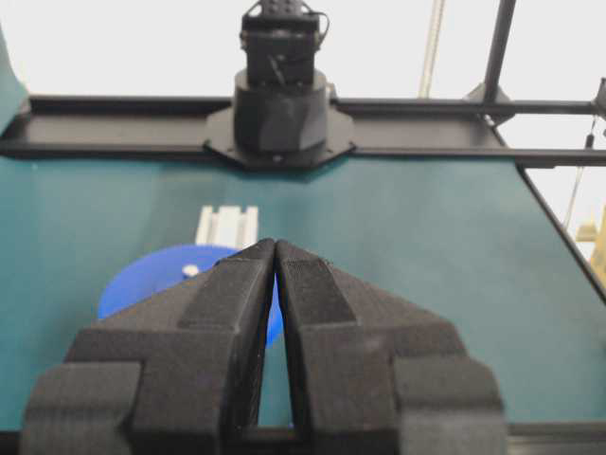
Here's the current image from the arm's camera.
<question>depth of pixel (194, 95)
A. 239 mm
B. 387 mm
C. 626 mm
D. 1014 mm</question>
<answer>D. 1014 mm</answer>
<question>depth of pixel (160, 172)
A. 2355 mm
B. 825 mm
C. 3979 mm
D. 1394 mm</question>
<answer>B. 825 mm</answer>
<question>depth of pixel (414, 217)
A. 360 mm
B. 744 mm</question>
<answer>B. 744 mm</answer>
<question>depth of pixel (291, 28)
A. 782 mm
B. 1427 mm</question>
<answer>A. 782 mm</answer>
<question>depth of pixel (115, 16)
A. 724 mm
B. 413 mm
C. 1268 mm
D. 236 mm</question>
<answer>C. 1268 mm</answer>
<question>depth of pixel (328, 291)
A. 114 mm
B. 58 mm</question>
<answer>A. 114 mm</answer>
<question>Estimate the distance from the camera to pixel (547, 345).
A. 234 mm
B. 562 mm
C. 362 mm</question>
<answer>B. 562 mm</answer>
<question>What's the 3D distance pixel (115, 16) to pixel (160, 172)?
A. 911 mm
B. 608 mm</question>
<answer>B. 608 mm</answer>
